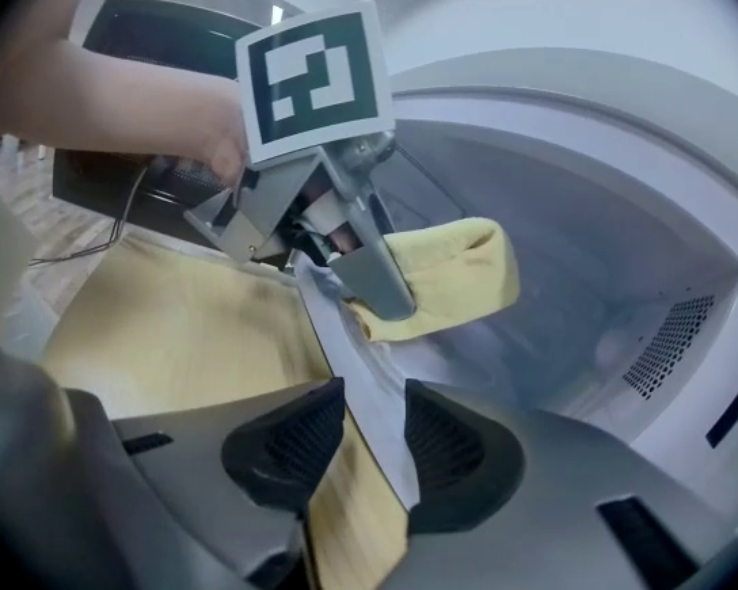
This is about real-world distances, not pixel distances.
Q1. From the spot at [255, 205], how far is the spot at [442, 392]?
A1. Looks like 133 mm.

Q2. How far does the camera sit from the spot at [296, 101]?
A2. It's roughly 73 mm from the lens.

Q3. Give me the difference in range between the spot at [425, 288] and the spot at [255, 205], the first being farther.
A3. Just about 43 mm.

Q4. Depth of the spot at [442, 392] from the viewer?
A4. About 74 mm.

